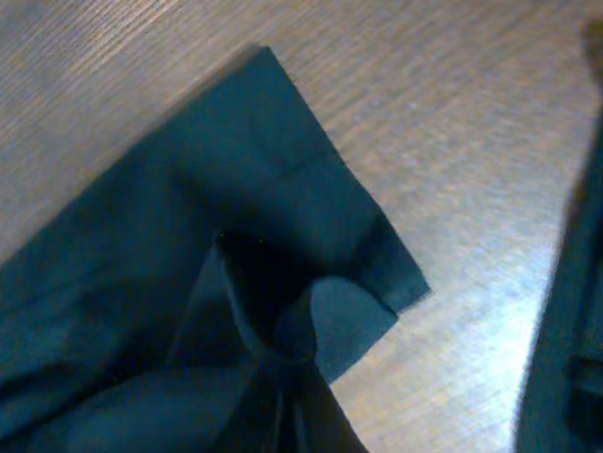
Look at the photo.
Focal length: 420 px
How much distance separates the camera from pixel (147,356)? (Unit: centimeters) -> I'd estimate 19.7 cm.
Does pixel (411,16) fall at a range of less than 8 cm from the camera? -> no
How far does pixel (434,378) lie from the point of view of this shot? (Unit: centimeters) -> Approximately 18.3 cm.
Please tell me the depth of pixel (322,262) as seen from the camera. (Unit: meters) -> Maybe 0.185 m.
